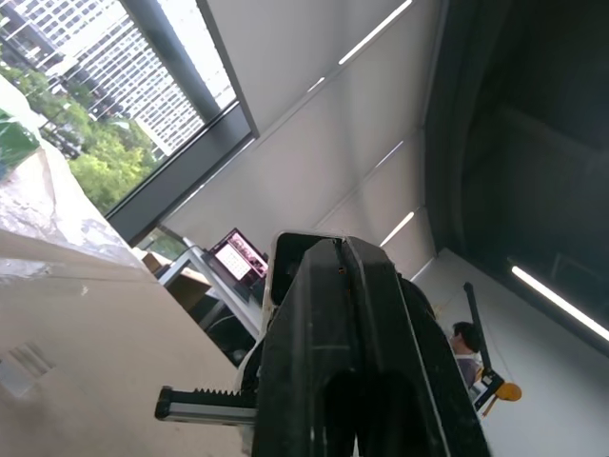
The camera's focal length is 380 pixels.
> Does the point at 17,348 fall at a range of less than 150 mm from the camera? True or false?
false
> Can you tell how far the point at 12,278 is from the camera?
355 mm
> What's the range from the camera to the point at 66,280?
441 mm
> Estimate the distance between the camera and the point at 284,306.
69 mm
